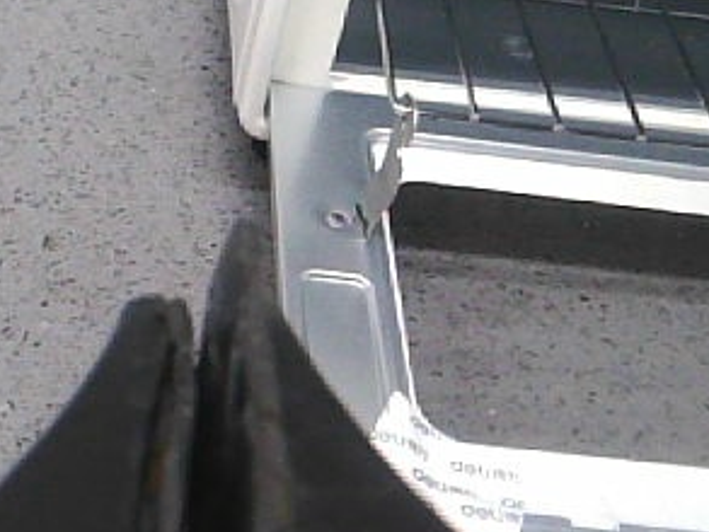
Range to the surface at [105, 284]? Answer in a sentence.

The camera is 33.9 centimeters from the surface at [105, 284].

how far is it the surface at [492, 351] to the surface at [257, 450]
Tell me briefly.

About 26.9 centimeters.

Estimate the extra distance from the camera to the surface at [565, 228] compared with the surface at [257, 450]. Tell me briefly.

Estimated 31.0 centimeters.

